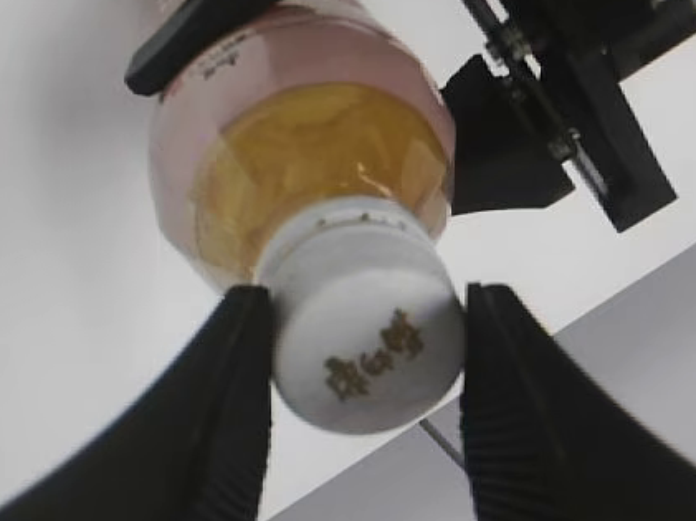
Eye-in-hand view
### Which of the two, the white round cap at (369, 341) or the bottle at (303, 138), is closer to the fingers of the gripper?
white round cap

